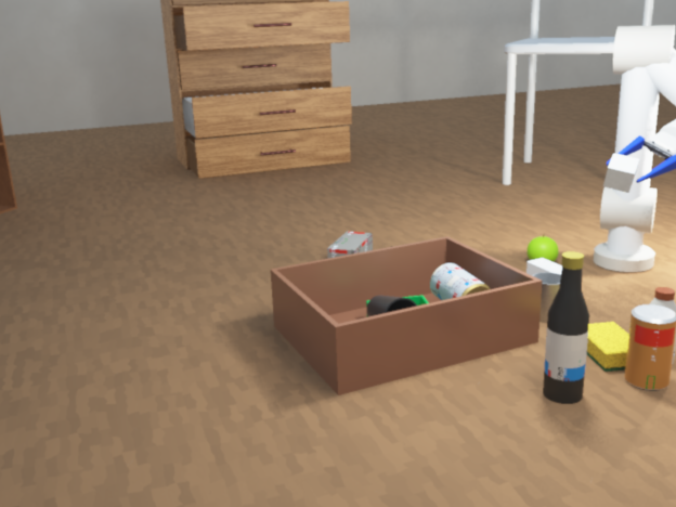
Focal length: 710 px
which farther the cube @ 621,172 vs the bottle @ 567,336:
the cube
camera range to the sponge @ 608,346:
47.0 inches
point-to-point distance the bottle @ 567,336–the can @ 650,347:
5.8 inches
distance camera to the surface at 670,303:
46.1 inches
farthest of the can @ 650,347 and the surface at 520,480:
the can @ 650,347
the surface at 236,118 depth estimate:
103.1 inches
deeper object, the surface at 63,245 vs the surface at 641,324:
the surface at 63,245
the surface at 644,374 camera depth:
43.8 inches
